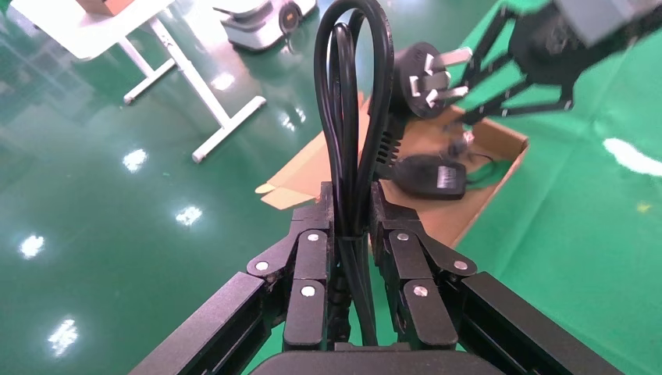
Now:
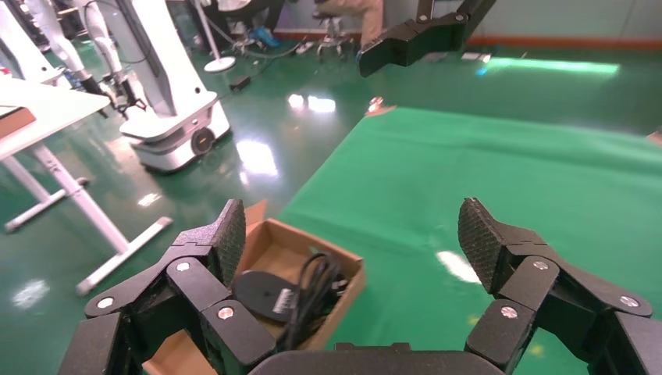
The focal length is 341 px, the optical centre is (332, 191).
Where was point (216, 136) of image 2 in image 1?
[303, 12]
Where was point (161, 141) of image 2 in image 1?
[251, 16]
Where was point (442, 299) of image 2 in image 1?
[606, 185]
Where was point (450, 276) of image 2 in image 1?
[617, 166]
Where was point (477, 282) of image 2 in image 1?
[650, 173]
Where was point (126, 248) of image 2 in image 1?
[228, 124]
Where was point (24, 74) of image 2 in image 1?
out of view
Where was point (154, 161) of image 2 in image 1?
[242, 38]
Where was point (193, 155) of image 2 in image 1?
[281, 32]
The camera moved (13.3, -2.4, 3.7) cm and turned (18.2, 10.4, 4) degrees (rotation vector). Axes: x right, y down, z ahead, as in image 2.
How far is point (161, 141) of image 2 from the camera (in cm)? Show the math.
In image 1: (251, 16)
Lens distortion: small
Corrected for the turn = (251, 16) rotated by (-18.2, -10.4, -4) degrees = (185, 139)
Shift in x = 185 - 161 = 24 px
Pixels from centre = 185 - 332 = -147 px
Depth = (focal length × move right - pixels from centre × move ahead) / shift = (341 × 13.3 - (-147) × 3.7) / 24 = (4535.3 - (-543.9)) / 24 = 5079.2 / 24 = 211.6 cm
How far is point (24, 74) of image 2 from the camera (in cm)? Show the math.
In image 1: out of view, so can't triangulate
Depth by eye ≈ 306.9 cm
